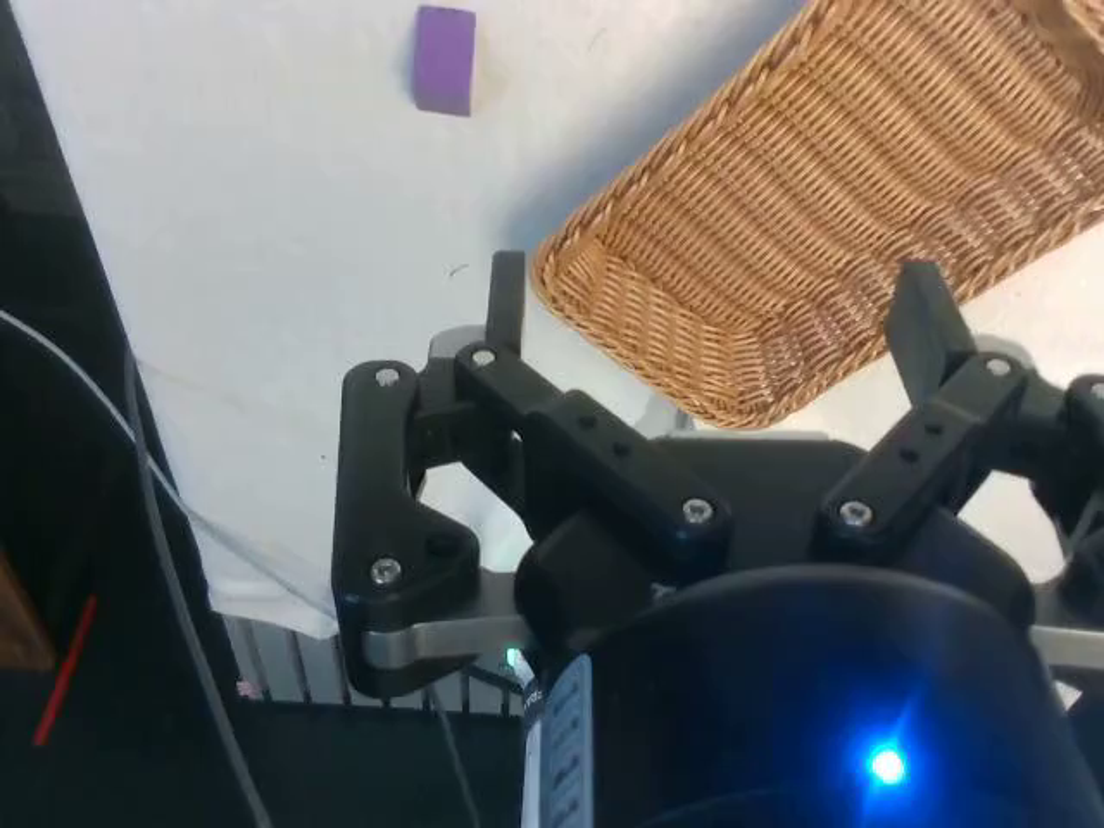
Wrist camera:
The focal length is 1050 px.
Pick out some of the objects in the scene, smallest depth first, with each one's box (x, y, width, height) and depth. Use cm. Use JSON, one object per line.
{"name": "purple block", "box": [414, 5, 62, 112], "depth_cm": 53.4}
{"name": "brown wicker basket", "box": [535, 0, 569, 426], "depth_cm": 62.9}

